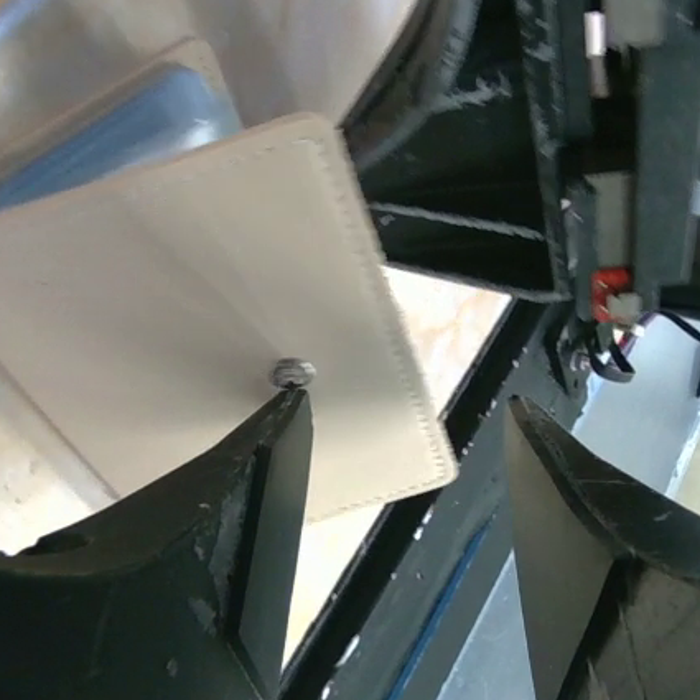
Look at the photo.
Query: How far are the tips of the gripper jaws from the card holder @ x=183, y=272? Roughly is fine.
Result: It's 0.05 m.
